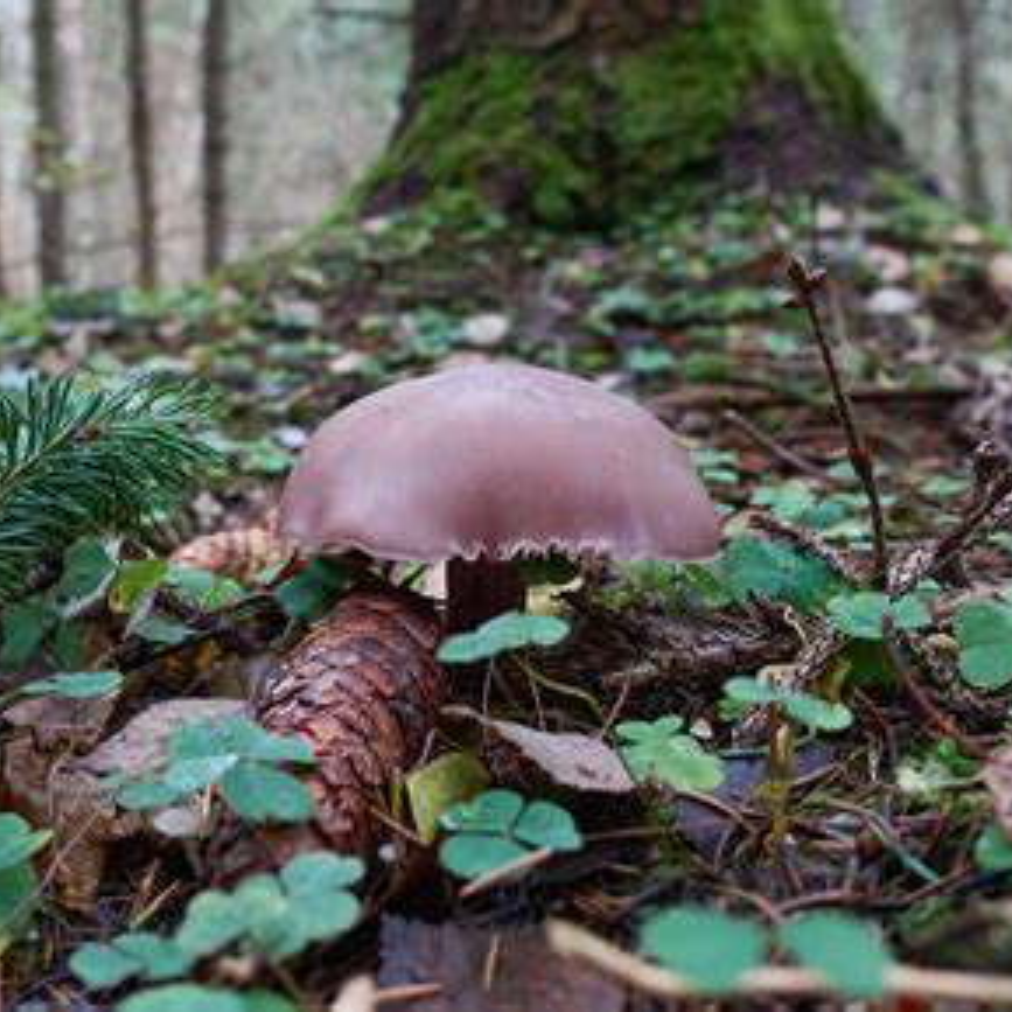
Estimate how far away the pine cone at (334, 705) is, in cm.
20.6
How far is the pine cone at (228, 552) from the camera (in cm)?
31.3
